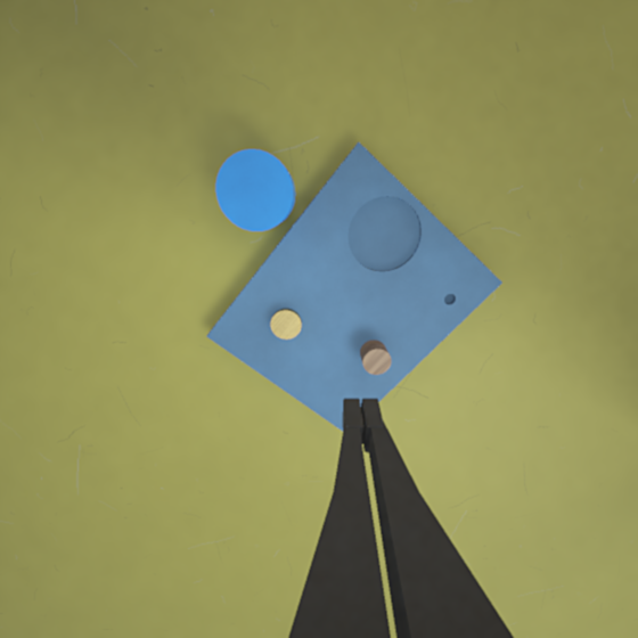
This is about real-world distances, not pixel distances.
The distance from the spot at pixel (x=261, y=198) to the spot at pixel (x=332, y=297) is 0.09 metres.
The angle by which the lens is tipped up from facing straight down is 20 deg.
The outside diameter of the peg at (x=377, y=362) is 0.02 metres.
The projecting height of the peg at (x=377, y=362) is 0.02 metres.
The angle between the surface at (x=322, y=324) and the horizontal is 0 deg.
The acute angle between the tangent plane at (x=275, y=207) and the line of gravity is 90 deg.
